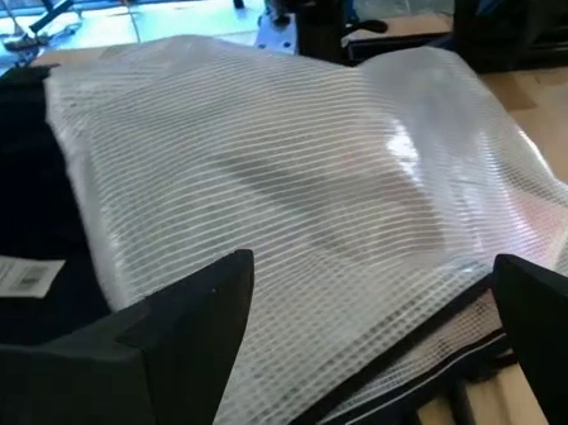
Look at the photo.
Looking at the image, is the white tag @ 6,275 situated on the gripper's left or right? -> Left
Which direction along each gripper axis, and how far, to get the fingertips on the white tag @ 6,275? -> Left: 24.9cm; down: 9.4cm; forward: 15.8cm
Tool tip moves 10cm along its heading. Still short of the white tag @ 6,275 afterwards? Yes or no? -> Yes
